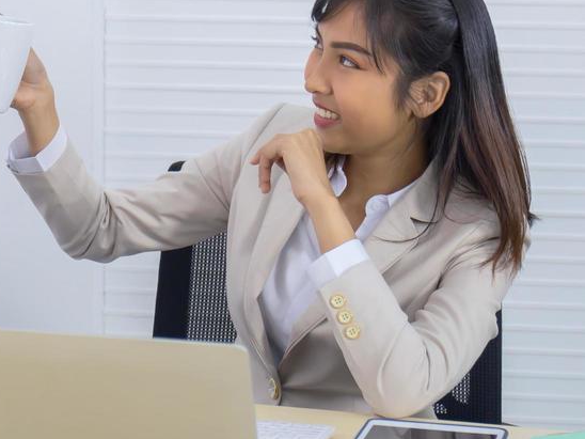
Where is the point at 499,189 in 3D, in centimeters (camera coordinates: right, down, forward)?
(28, -4, 203)

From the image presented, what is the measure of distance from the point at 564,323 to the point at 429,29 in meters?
1.25

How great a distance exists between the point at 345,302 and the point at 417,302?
26cm

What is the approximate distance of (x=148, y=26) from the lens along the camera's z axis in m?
3.06

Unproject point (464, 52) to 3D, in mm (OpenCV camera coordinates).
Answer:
(243, -237, 2061)

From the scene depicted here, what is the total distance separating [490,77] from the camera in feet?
6.87

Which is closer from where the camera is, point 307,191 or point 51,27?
point 307,191

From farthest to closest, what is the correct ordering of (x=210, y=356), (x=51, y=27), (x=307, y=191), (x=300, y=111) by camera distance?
(x=51, y=27)
(x=300, y=111)
(x=307, y=191)
(x=210, y=356)

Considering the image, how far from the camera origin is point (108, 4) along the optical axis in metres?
3.05

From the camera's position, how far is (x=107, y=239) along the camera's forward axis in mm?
2237

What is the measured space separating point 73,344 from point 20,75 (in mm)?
596

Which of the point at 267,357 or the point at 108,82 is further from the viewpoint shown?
the point at 108,82

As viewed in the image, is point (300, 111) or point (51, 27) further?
point (51, 27)

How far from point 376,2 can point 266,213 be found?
0.34 meters

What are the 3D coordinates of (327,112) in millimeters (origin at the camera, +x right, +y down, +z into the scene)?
(49, -151, 2042)

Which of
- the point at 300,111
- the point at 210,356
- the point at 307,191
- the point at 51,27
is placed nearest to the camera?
the point at 210,356

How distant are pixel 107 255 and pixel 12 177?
0.66 metres

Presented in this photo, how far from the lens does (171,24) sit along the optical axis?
3056mm

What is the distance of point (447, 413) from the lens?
2.06 m

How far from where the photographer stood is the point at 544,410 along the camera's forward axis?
3.15 m

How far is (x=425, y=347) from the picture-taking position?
1.83 meters

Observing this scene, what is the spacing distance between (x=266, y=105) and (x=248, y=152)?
0.87m

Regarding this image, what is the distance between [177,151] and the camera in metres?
3.09
